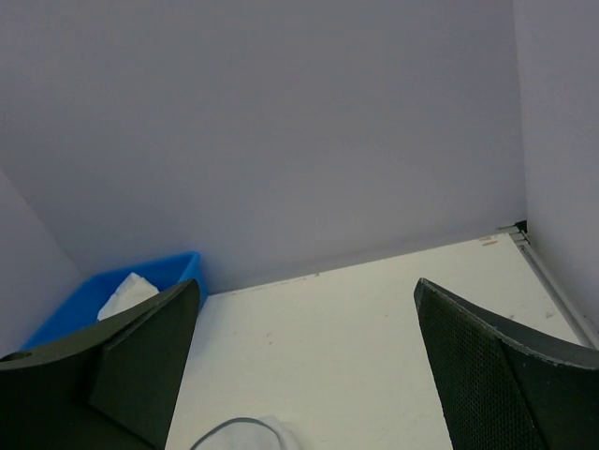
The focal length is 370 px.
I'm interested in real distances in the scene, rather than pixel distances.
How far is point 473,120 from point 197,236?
2.290 feet

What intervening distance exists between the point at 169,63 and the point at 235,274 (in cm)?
53.4

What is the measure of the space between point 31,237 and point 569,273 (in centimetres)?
123.5

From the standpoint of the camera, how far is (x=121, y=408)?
87 mm

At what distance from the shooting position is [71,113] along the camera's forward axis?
81.7cm

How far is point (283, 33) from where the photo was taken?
0.682m

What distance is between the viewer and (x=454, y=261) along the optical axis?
2.565 ft

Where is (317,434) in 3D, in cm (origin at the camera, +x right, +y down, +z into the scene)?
(1.6, 31.3, 56.3)

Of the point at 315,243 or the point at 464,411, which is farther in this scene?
the point at 315,243

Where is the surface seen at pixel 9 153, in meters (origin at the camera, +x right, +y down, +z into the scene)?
(-0.726, -0.189, 0.888)

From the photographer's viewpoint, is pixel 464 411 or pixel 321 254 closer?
pixel 464 411

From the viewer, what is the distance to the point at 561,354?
7.0 centimetres

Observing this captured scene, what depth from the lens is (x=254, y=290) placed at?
948 mm

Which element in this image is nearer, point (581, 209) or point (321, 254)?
point (581, 209)

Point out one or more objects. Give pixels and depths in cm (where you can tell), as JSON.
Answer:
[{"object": "bag", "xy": [248, 440]}, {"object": "tub", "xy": [173, 267], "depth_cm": 99.0}]

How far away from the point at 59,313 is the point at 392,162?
916 millimetres

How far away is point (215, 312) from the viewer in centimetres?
92.4

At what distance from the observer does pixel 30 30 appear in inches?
28.91
